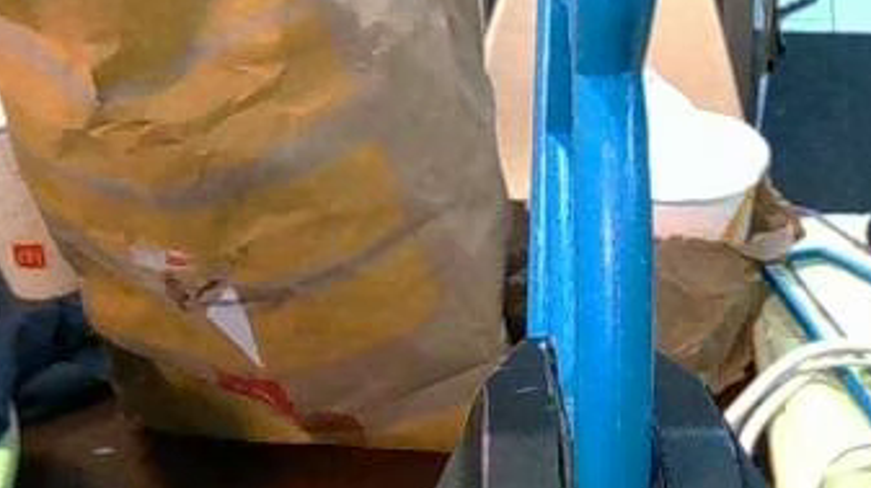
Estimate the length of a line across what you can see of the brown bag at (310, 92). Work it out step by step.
Real size ≈ 17.5 cm
Edges: (17, 142), (478, 65)
Apparent size = √((478 - 17)² + (142 - 65)²) = 467 px
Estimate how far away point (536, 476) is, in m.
0.080
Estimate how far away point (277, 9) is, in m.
0.348
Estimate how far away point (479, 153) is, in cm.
42.4
